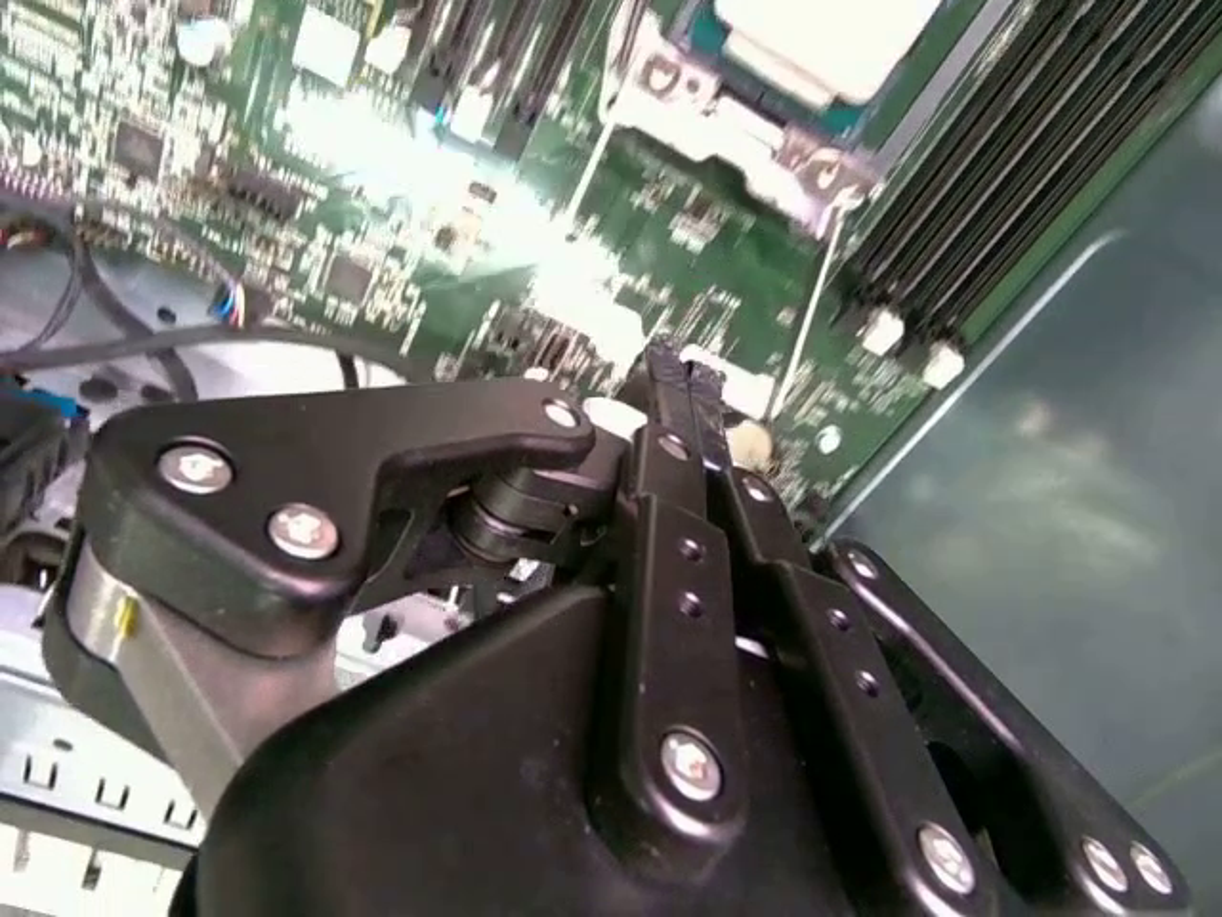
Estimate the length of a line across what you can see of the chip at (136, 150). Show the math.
Actual size ~ 1.2 cm
Endpoints: (112, 144), (160, 156)
Size in the image = sqrt((160 - 112)**2 + (156 - 144)**2) = 49 px
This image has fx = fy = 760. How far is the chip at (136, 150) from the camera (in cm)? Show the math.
Depth = focal length * actual size / size in the image = 760 * 1.2 / 49 = 18.6 cm
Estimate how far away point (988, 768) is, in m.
0.094
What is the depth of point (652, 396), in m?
0.144
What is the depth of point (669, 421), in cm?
13.3
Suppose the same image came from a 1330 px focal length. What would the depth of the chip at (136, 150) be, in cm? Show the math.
Depth = focal length * actual size / size in the image = 1330 * 1.2 / 49 = 32.6 cm
